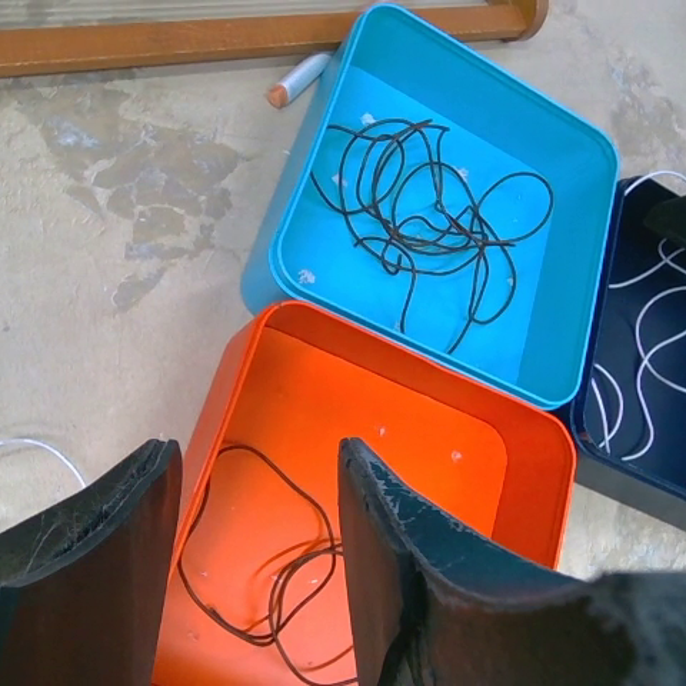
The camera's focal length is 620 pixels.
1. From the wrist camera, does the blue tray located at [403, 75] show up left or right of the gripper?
Right.
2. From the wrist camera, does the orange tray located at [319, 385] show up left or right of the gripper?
Right.
